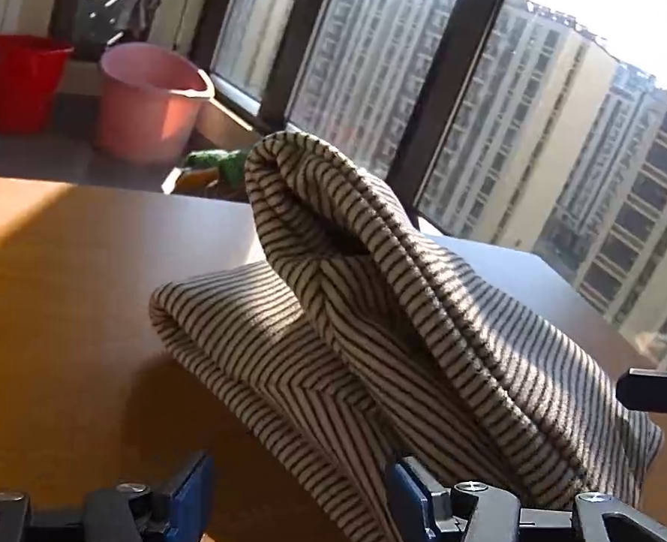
Operator: Which of point (38,20) and point (312,466) is at the greater distance from the camera? Return JSON.
Robot: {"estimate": "point (38,20)"}
Operator: Could you tell me how far apart point (38,20) and point (317,180) really are? Measure in centimeters. Return JSON.
Robot: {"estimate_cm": 233}
Operator: Tell me the distance between the camera and point (317,180). Measure in centimeters. Return JSON.
Robot: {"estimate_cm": 17}
Operator: Please compute the straight-line distance between point (116,82) and point (301,348). Measure in centimeters. Return JSON.
Robot: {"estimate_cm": 186}
Operator: how far point (312,466) from point (3,481)
Measure in centimeters. Return JSON.
Robot: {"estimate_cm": 11}
Operator: What's the depth of point (116,82) in this frame? Measure in centimeters. Return JSON.
Robot: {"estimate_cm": 175}
Operator: In this picture, how far from the camera is point (470,394)? Measure in centimeters. Return JSON.
Robot: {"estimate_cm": 15}
Operator: At what distance from the camera does point (3,481) appear? Measure in centimeters. Return JSON.
Robot: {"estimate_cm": 16}
